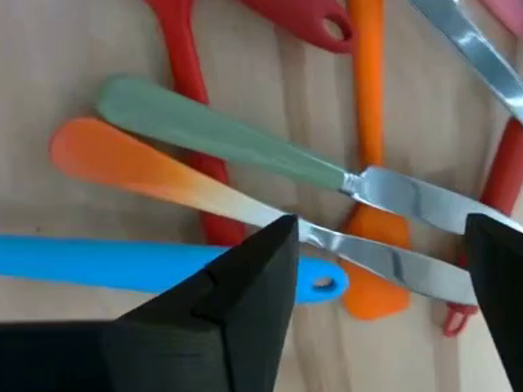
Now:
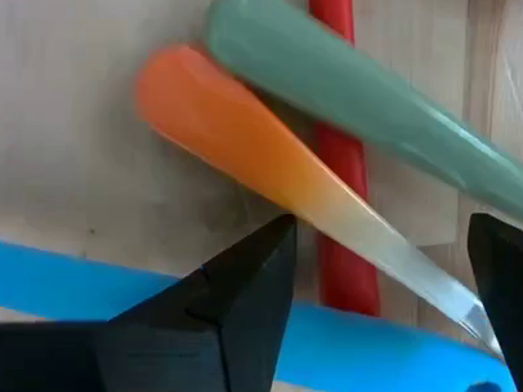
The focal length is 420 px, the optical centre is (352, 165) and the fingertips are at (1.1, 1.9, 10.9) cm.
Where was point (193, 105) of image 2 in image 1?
[94, 153]
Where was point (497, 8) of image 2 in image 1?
[299, 54]
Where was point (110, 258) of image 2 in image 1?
[56, 234]
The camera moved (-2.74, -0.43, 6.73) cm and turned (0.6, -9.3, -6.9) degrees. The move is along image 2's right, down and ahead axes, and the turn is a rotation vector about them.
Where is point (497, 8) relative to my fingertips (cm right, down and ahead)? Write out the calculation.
In image 1: (299, 54)
Lens distortion: small
Corrected for the turn = (299, 54) rotated by (-0.6, 9.3, 6.9) degrees = (381, 58)
Shift in x = 381 - 497 = -116 px
Pixels from centre = 381 - 352 = 29 px
Depth = (focal length * move right - pixels from centre * move ahead) / shift = (420 * (-2.74) - 29 * 6.73) / (-116) = (-1150.8 - 195.17) / (-116) = -1345.97 / (-116) = 11.6 cm
Right of the camera = (x - centre x) * depth / focal length = (497 - 352) * 11.6 / 420 = 4.0 cm
Down from the camera = (y - centre y) * depth / focal length = (8 - 165) * 11.6 / 420 = -4.3 cm
Offset = (right, down, depth) - fingertips = (4.0, -4.3, 11.6) - (1.1, 1.9, 10.9) = (2.9, -6.2, 0.7) cm
Would closing now pinch that exact spot? no
